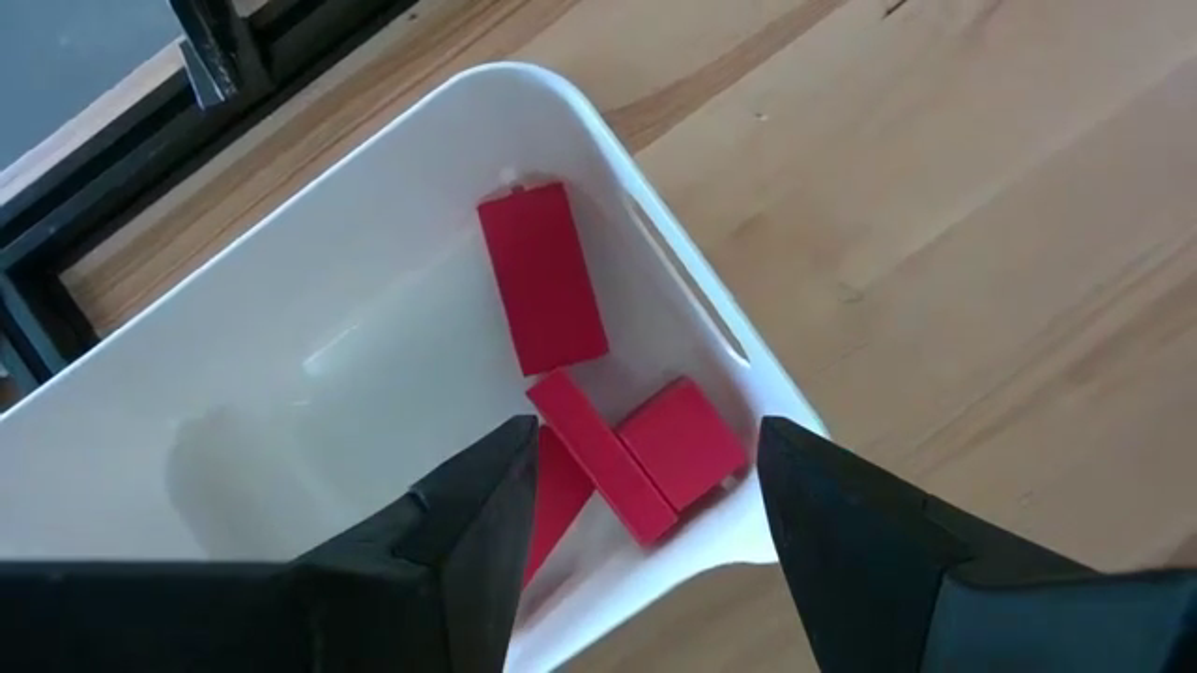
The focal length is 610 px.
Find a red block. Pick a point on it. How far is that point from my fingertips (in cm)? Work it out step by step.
Where the fingertips would meet: pixel (658, 448), depth ≈ 11.0 cm
Red block: pixel (554, 320), depth ≈ 20.7 cm
Forward = object depth - fingertip depth = 20.7 - 11.0 = 9.7 cm
Right of the fingertips ≈ -2.6 cm
Down from the fingertips ≈ -2.6 cm
Total distance = √(forward² + right² + down²) = √(9.7² + (-2.6)² + (-2.6)²) = 10.4 cm
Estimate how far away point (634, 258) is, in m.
0.221
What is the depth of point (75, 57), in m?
0.234
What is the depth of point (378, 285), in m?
0.219
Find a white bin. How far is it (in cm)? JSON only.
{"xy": [259, 412], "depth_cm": 22.5}
